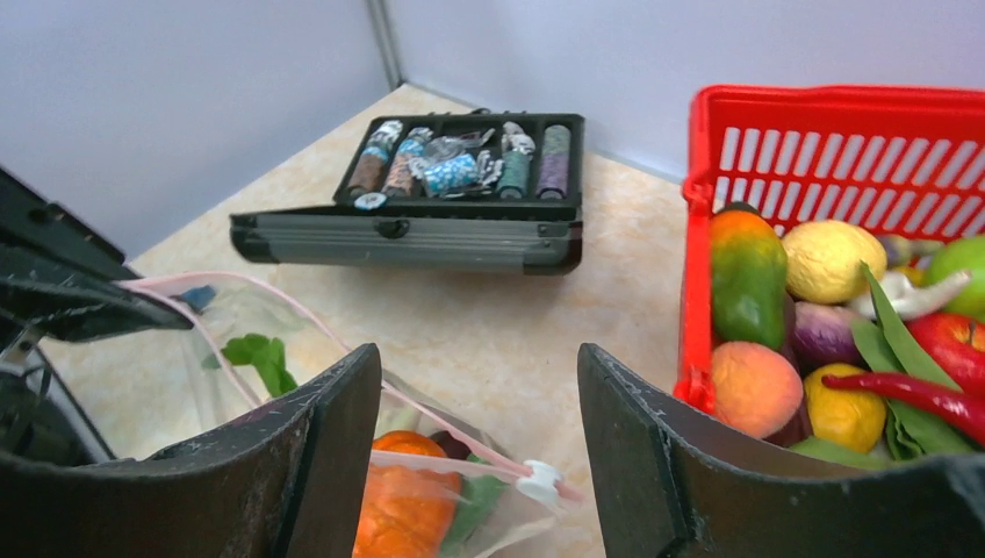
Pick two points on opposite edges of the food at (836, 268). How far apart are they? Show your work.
Physical span ~ 6.8 cm
Endpoints: (831, 220), (840, 302)
Apparent span = sqrt((840 - 831)**2 + (302 - 220)**2) = 82 px
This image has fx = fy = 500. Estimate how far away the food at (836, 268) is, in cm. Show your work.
Depth = focal length * physical span / apparent span = 500 * 6.8 / 82 = 41.5 cm
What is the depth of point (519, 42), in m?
0.772
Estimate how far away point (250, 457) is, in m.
0.069
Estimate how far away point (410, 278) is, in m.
0.644
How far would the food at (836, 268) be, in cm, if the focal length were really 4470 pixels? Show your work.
Depth = focal length * physical span / apparent span = 4470 * 6.8 / 82 = 370.7 cm
